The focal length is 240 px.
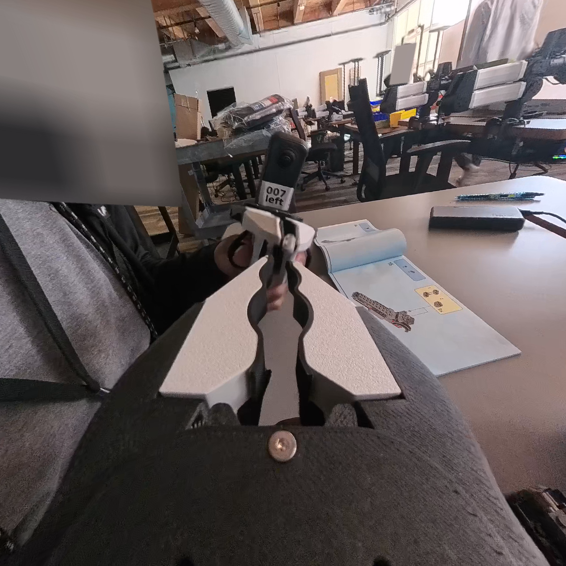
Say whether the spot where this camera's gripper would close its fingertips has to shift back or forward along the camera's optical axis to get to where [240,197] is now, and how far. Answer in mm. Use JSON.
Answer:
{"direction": "forward", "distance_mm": 2598}

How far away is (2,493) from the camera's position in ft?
0.49

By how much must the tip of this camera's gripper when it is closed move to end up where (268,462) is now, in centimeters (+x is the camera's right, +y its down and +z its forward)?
(-0.2, 5.1, -10.5)

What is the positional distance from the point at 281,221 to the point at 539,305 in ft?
1.03

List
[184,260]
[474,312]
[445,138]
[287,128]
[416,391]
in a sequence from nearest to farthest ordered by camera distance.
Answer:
[416,391], [474,312], [184,260], [445,138], [287,128]

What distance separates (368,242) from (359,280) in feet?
0.22

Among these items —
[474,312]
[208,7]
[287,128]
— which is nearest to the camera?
[474,312]

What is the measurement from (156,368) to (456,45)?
6580 mm

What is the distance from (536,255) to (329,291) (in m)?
0.41

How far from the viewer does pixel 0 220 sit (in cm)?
16.9

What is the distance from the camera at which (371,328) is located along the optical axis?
0.283 ft

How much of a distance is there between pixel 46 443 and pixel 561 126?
1472 mm

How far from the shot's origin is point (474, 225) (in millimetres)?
411

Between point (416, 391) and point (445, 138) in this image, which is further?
point (445, 138)

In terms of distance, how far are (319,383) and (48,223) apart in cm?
27.2

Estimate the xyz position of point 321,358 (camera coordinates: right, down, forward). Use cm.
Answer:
(1.2, 2.4, 7.5)

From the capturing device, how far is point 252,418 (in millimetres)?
220

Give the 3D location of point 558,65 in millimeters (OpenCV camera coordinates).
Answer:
(1005, -794, 868)

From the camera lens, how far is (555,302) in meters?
0.27

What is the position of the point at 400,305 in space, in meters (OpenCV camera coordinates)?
(0.149, 0.028, 0.301)

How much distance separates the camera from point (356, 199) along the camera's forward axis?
296.6cm

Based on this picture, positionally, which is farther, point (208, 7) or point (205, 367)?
point (208, 7)

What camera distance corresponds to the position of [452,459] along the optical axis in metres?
0.05

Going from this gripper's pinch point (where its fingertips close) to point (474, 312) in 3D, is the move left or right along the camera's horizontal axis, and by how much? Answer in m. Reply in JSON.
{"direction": "right", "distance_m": 0.223}

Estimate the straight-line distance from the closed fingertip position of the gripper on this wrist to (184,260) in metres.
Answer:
0.26

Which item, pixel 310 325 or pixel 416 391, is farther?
pixel 310 325

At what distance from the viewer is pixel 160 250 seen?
7.417 ft
